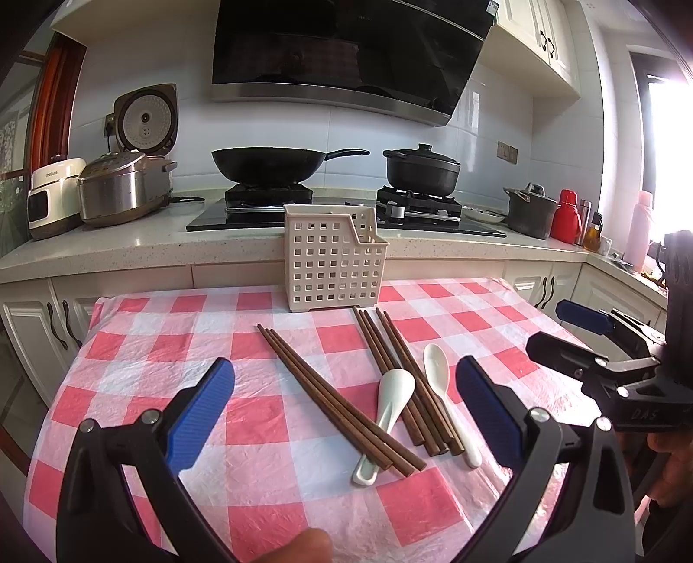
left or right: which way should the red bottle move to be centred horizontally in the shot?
left
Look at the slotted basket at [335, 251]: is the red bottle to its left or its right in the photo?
right
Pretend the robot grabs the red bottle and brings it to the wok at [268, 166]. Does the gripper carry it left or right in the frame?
left
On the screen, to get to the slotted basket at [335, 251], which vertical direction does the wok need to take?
down
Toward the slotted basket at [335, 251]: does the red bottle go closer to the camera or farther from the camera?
closer
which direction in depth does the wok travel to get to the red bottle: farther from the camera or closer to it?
farther
